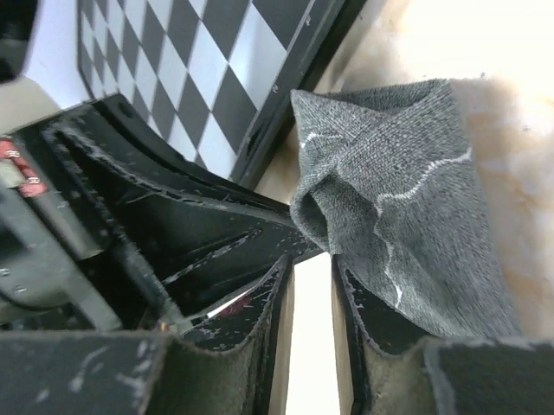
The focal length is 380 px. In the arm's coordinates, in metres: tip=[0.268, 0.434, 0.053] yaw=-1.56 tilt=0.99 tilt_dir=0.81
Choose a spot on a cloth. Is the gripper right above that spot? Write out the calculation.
Cloth: at (388, 207)
Going straight down, the gripper lands at: (377, 239)
Gap right in the picture: about 0.029 m
Gap up in the picture: about 0.027 m
Picture right, in the arm's axes = (cos(yaw), sin(yaw)) = (cos(-1.56), sin(-1.56)) = (0.011, -1.000)
Picture up, in the arm's axes = (-sin(yaw), cos(yaw)) = (1.000, 0.011)
Move = gap right * picture right + gap up * picture up = 0.029 * (0.011, -1.000) + 0.027 * (1.000, 0.011) = (0.027, -0.029) m
New position = tip + move = (0.268, 0.434) + (0.027, -0.029) = (0.295, 0.405) m
Distance to move = sqrt(0.027^2 + (-0.029)^2) = 0.040 m
Lined up (within 0.02 m)? 0.040 >= 0.02, so no
